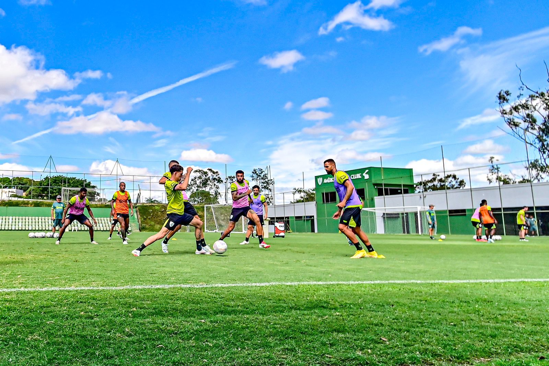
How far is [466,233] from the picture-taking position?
35.0 meters

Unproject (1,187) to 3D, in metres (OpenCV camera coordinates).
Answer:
(-28.60, 0.47, 42.34)

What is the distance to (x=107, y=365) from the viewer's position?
2.44m

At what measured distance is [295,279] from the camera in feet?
17.1

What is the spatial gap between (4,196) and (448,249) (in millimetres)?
44561

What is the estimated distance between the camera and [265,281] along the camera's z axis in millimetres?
4910

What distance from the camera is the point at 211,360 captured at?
99.6 inches

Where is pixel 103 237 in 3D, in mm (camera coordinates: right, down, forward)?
(-7834, 2520, 18547)

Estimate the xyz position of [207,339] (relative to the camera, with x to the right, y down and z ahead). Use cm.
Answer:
(-47, 110, 284)

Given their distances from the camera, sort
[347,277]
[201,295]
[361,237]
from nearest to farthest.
[201,295], [347,277], [361,237]

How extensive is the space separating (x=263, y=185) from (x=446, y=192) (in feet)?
71.6

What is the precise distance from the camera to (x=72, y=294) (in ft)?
12.7

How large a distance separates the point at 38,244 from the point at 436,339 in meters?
12.5

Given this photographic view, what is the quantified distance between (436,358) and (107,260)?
6325mm

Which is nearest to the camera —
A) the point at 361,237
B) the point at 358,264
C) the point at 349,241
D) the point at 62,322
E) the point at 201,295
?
the point at 62,322

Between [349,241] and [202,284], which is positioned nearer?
[202,284]

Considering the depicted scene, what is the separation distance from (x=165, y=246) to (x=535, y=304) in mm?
7588

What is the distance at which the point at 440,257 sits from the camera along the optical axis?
9406mm

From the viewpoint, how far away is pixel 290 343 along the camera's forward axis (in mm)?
2814

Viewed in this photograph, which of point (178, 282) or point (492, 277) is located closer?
point (178, 282)

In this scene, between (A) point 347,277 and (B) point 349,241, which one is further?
(B) point 349,241

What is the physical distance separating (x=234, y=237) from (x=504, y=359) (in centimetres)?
1877

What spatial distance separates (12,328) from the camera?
2.90 m
